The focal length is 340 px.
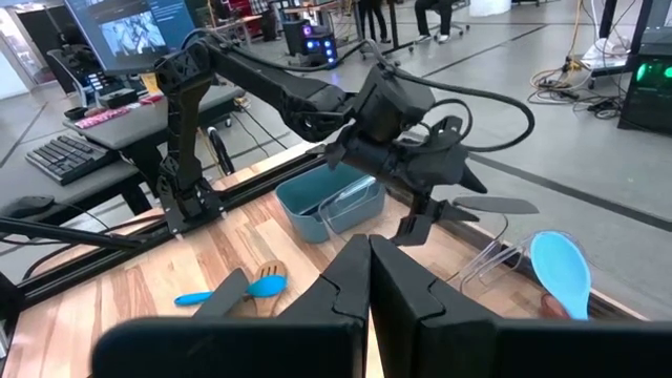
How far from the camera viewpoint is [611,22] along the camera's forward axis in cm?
298.5

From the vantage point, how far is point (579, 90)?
2.854m

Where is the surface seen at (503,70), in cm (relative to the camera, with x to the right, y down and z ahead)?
(179.4, -128.2, 364.7)

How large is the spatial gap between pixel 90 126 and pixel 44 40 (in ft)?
15.884

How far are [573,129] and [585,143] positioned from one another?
0.724 ft

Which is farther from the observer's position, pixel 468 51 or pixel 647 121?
pixel 468 51

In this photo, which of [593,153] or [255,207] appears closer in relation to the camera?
[255,207]

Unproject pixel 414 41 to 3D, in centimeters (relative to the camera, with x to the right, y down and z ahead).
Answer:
(117.0, -223.9, 512.4)

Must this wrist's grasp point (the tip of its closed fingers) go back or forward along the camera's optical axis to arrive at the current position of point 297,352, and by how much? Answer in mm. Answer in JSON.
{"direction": "back", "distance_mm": 74}

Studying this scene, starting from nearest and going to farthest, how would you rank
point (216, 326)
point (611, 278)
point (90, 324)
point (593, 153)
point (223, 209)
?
point (216, 326) → point (90, 324) → point (223, 209) → point (611, 278) → point (593, 153)

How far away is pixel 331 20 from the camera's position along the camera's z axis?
5290 millimetres

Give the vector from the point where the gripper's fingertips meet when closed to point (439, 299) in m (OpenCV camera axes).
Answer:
(0.009, 0.002, -0.046)

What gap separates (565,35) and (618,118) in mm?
2392

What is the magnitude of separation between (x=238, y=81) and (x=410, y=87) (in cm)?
23.8

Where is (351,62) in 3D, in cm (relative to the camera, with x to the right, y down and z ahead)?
(22.3, -194.1, 518.2)

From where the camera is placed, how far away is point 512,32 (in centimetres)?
481.1

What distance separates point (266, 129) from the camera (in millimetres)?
3554

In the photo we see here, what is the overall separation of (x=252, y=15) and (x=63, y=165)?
18.605ft

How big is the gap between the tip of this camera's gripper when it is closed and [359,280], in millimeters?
37

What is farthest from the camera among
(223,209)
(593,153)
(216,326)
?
(593,153)

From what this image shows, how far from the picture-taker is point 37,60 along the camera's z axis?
16.406 feet

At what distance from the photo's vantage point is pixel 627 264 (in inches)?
56.88

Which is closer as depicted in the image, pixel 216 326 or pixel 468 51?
pixel 216 326

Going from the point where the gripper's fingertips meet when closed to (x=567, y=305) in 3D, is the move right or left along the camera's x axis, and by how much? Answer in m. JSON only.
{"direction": "right", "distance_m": 0.246}

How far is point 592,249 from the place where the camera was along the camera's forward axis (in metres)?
1.542

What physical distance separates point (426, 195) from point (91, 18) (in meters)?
1.254

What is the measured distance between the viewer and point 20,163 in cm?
118.4
